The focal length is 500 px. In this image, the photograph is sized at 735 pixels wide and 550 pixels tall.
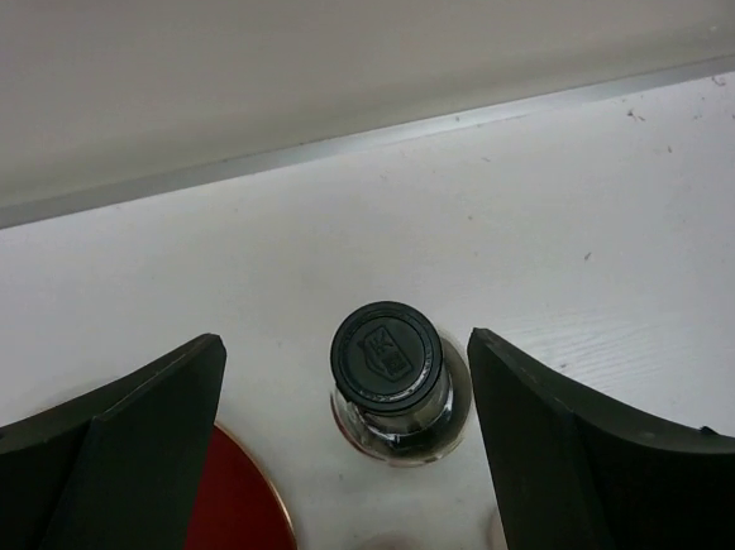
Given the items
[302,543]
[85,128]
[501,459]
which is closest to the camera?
[501,459]

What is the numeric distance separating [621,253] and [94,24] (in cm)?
41.3

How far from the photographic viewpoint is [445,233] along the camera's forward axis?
1.360 feet

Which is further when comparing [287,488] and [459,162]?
[459,162]

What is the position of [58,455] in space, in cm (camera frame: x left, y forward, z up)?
(4.3, 6.8, -2.5)

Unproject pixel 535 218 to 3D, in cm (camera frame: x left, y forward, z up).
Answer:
(-13.8, 41.1, 4.7)

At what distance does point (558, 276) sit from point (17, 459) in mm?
384

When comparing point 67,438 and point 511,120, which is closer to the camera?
point 67,438

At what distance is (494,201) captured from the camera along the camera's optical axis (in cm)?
42.0

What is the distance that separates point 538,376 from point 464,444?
10.90 inches

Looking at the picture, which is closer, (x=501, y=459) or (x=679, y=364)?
(x=501, y=459)

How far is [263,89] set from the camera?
0.404 metres

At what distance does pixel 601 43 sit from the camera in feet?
1.348

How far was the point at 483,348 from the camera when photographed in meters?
0.129

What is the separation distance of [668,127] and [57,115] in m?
0.508

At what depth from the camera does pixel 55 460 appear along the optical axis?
0.067m

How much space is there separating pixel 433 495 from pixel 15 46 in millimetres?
419

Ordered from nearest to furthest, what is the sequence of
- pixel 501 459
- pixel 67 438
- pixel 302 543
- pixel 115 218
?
pixel 67 438
pixel 501 459
pixel 302 543
pixel 115 218

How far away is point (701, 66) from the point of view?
44.3cm

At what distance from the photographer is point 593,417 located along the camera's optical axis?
0.080m

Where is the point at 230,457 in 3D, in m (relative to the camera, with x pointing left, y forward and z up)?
(0.102, 0.367, -0.136)

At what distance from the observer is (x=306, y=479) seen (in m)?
0.362

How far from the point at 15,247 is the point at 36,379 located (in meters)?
0.134
